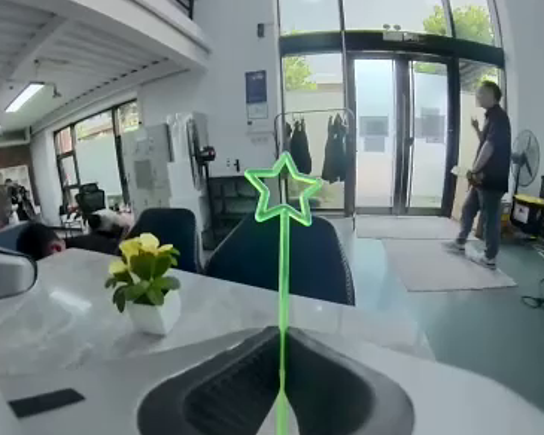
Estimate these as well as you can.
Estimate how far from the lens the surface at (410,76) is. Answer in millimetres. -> Around 2482 millimetres.
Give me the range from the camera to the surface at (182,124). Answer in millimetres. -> Roughly 2835 millimetres from the viewpoint.
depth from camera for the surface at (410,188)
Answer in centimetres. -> I'd estimate 292.4 centimetres.
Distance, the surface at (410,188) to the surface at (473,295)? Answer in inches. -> approx 81.6 inches
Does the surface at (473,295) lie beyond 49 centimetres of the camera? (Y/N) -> Y.
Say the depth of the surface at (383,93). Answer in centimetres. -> I'd estimate 266.2 centimetres.
